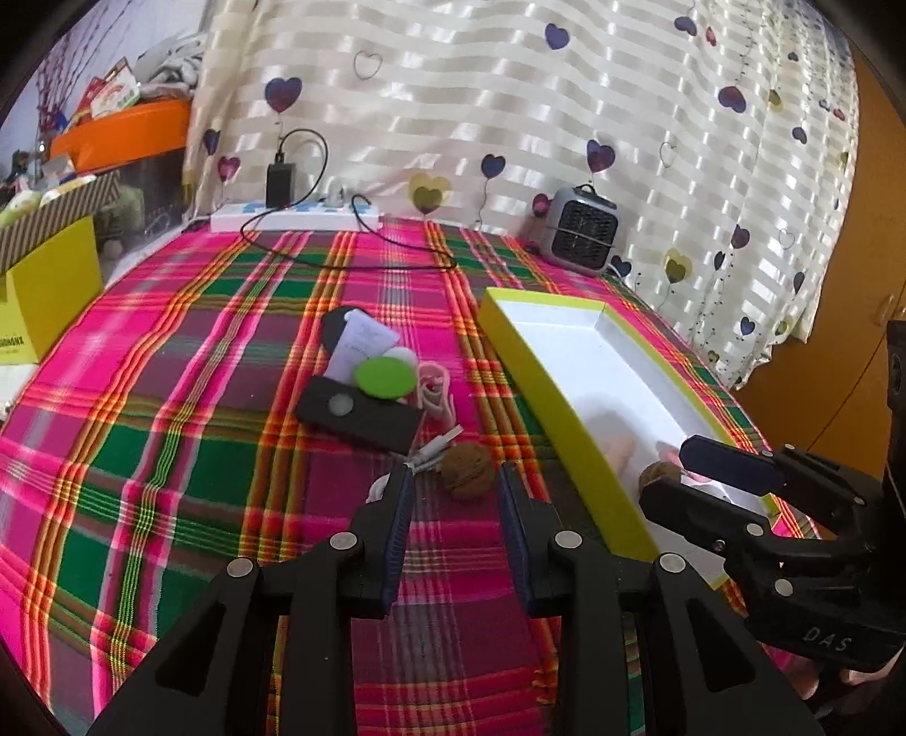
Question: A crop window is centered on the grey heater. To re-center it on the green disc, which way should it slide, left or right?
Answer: left

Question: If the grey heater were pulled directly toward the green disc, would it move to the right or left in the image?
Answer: left

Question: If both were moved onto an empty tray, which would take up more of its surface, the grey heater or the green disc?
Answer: the grey heater

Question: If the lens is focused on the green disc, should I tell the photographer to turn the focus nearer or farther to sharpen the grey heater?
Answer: farther

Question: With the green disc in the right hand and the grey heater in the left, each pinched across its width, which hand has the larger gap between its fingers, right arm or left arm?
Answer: left arm

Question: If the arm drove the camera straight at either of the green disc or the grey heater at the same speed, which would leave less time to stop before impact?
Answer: the green disc

